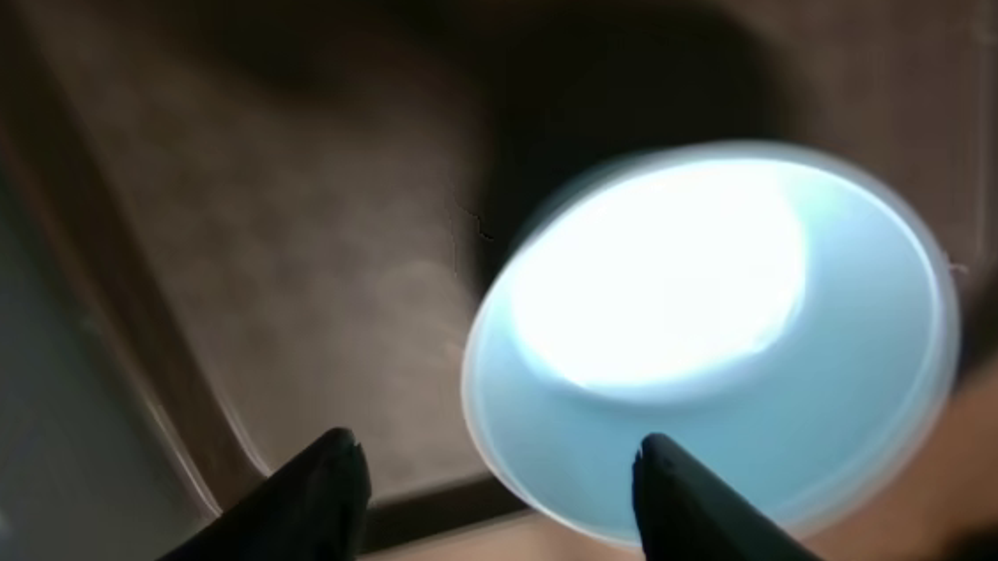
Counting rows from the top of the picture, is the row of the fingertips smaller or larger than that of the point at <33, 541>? Smaller.
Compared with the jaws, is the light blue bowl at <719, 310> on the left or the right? Right.
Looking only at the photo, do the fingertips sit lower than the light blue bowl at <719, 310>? Yes.
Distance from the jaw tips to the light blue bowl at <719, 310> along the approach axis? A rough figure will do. 9 cm.
